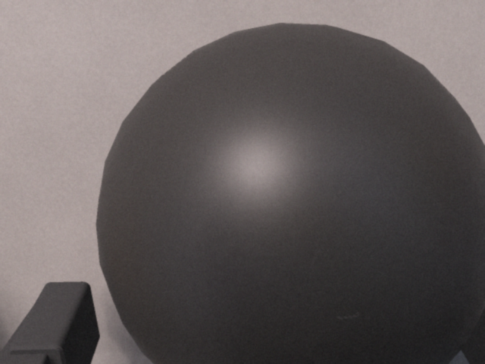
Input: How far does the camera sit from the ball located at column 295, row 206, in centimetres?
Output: 3.9 cm
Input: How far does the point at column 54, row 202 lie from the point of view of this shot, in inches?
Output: 3.8 in
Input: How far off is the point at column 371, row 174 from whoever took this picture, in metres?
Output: 0.040 m
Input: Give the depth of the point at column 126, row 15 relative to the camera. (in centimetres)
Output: 8.2 cm
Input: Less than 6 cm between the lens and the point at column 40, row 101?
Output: no
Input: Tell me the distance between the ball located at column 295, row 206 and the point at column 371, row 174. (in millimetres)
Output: 8 mm
